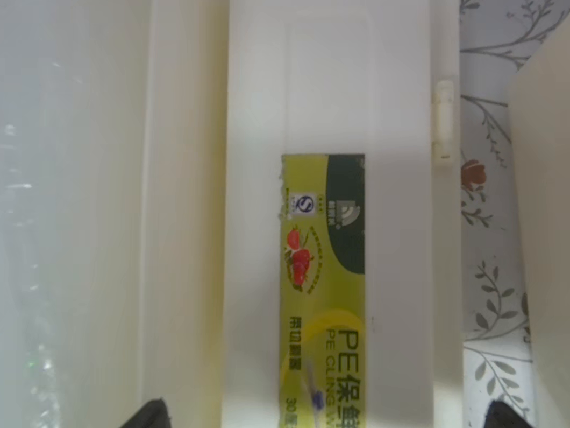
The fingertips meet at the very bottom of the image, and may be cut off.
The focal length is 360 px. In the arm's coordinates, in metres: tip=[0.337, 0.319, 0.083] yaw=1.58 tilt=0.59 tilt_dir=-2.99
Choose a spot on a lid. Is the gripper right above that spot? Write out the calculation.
Lid: at (339, 71)
Going straight down, the gripper lands at: (336, 387)
Offset right in the picture ≈ 0.001 m
Offset up in the picture ≈ 0.104 m
Picture right, in the arm's axes = (cos(yaw), sin(yaw)) = (cos(1.58), sin(1.58)) = (-0.009, 1.000)
Picture up, in the arm's axes = (-sin(yaw), cos(yaw)) = (-1.000, -0.009)
Move = offset right × picture right + offset up × picture up = 0.001 × (-0.009, 1.000) + 0.104 × (-1.000, -0.009) = (-0.104, 0.000) m
New position = tip + move = (0.337, 0.319) + (-0.104, 0.000) = (0.233, 0.319) m
Length of the move = √((-0.104)² + 0.000²) = 0.104 m
Lined up (within 0.02 m)? 0.104 ≥ 0.02, so no
